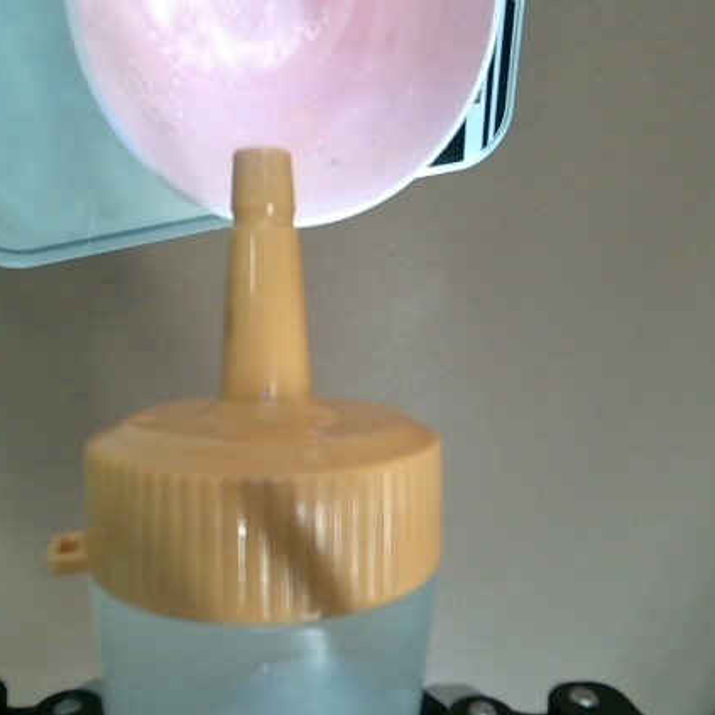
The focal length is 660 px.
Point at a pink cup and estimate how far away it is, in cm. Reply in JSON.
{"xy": [359, 85], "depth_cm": 15.5}
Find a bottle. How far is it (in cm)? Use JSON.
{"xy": [257, 548], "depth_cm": 7.2}
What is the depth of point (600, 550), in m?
0.53
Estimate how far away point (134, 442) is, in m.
0.08
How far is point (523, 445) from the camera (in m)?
0.41
